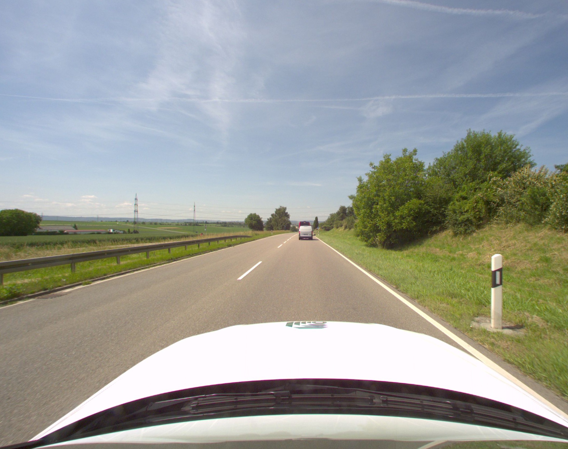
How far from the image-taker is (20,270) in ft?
24.1

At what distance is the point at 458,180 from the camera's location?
17408 millimetres

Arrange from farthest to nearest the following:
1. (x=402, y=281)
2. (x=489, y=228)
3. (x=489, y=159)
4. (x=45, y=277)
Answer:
(x=489, y=159) > (x=489, y=228) > (x=45, y=277) > (x=402, y=281)

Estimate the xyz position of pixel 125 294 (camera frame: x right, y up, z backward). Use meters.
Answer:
(-3.73, -1.65, -6.25)

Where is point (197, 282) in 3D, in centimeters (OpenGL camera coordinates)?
(-242, -164, -732)

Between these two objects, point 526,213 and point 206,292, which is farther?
point 526,213

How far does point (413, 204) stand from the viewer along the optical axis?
16.3m

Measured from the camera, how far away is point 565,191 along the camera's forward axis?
288 inches

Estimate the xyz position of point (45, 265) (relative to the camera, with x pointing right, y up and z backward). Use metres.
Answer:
(-7.00, -1.19, -7.99)

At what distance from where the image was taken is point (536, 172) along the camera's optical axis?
10845 mm

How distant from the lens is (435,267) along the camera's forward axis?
25.3ft

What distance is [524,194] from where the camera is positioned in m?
10.6

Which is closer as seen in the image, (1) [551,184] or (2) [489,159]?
(1) [551,184]

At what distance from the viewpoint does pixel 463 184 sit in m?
17.5

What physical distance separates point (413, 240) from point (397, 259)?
28.2ft

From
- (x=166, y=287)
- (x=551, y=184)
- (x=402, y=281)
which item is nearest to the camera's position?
(x=402, y=281)

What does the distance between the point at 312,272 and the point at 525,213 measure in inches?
405

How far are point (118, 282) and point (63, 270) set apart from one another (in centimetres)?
356

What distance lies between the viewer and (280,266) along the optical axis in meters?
10.2

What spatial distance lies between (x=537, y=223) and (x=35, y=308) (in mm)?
15779

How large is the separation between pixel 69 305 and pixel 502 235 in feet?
49.2

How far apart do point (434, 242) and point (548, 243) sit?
267 inches

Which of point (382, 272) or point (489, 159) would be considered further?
point (489, 159)
